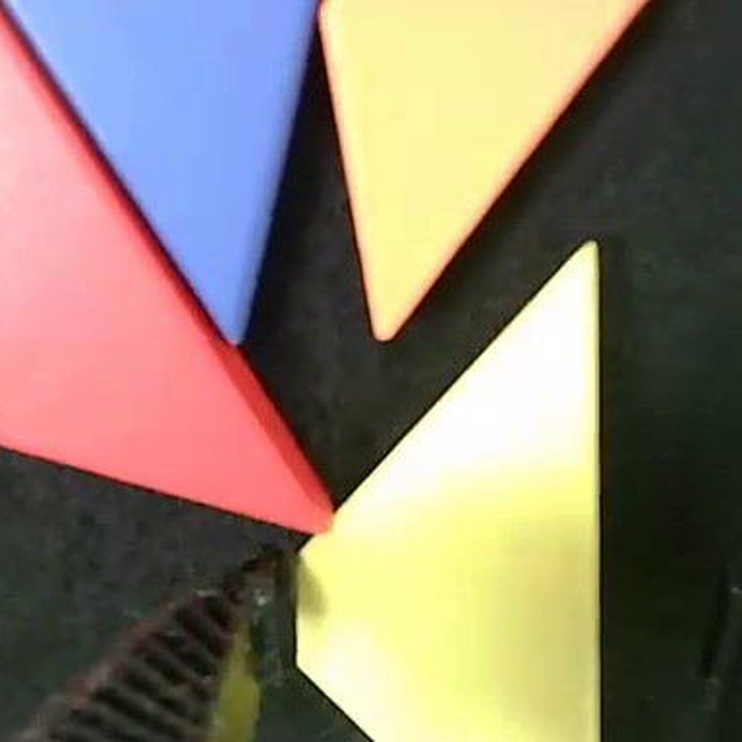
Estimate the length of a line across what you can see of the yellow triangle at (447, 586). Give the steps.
True size ≈ 4.3 cm
Endpoints: (302, 586), (598, 586)
Apparent size = 598 − 302 = 296 px
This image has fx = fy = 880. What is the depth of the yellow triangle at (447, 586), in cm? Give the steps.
Distance from the camera = focal length × true size ÷ apparent size = 880 × 4.3 ÷ 296 = 12.8 cm
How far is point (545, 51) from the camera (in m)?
0.092
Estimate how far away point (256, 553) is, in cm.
12.6
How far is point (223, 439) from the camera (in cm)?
11.3
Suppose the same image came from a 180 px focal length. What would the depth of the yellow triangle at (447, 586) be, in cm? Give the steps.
Distance from the camera = focal length × true size ÷ apparent size = 180 × 4.3 ÷ 296 = 2.6 cm
